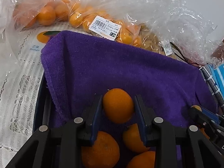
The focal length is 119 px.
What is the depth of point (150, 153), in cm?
8.6
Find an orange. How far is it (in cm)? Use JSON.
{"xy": [118, 105], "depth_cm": 10.1}
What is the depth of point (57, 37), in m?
0.14
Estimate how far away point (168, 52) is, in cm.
26.5
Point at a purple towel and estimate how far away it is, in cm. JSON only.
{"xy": [120, 69], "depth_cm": 18.9}
